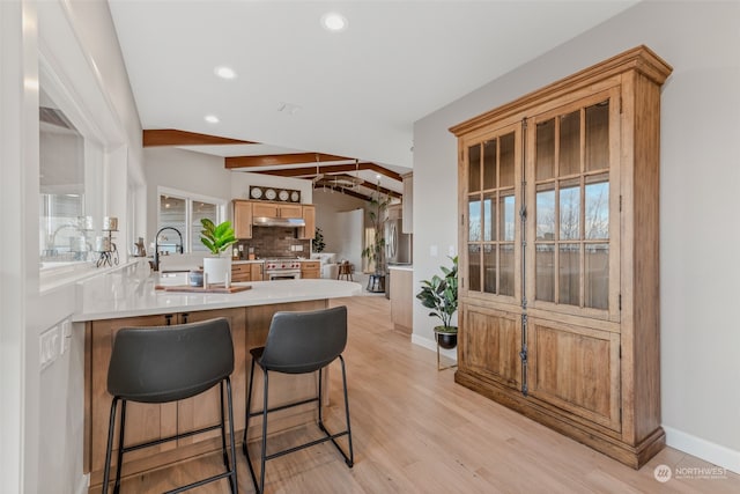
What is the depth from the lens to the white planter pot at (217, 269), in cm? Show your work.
Opposite edges: (217, 256), (217, 285)
Real size across the view ≈ 18.7 cm
Size in pixels = 285 − 256 = 29 px
Focal length ≈ 350 px
Distance from the camera = focal length × real size ÷ size in pixels = 350 × 18.7 ÷ 29 = 225.7 cm
